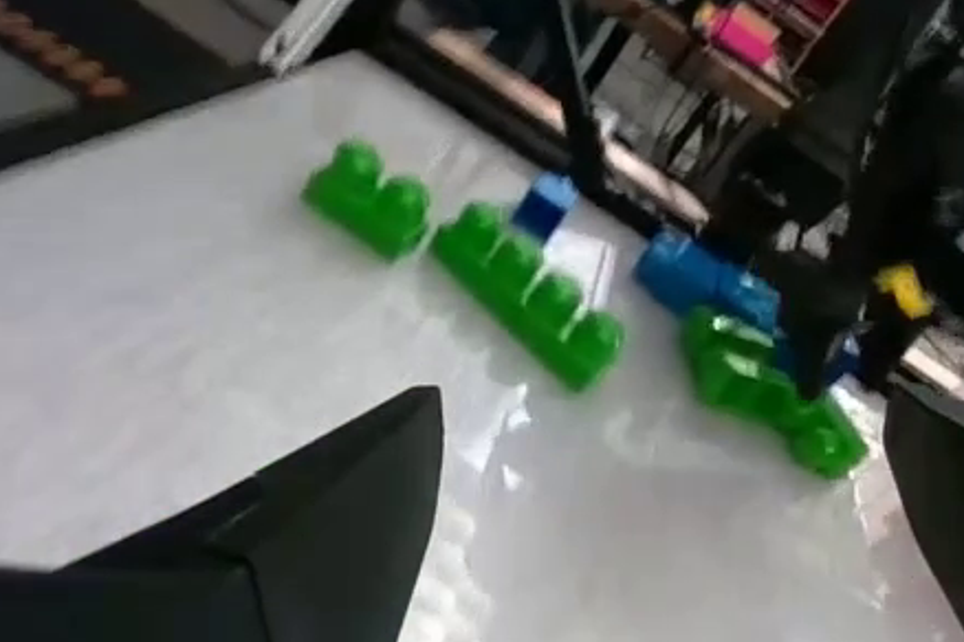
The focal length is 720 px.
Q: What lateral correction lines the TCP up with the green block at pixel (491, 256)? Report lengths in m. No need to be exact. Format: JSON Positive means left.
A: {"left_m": 0.07}
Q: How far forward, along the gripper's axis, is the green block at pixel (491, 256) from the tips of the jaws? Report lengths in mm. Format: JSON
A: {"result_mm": 302}
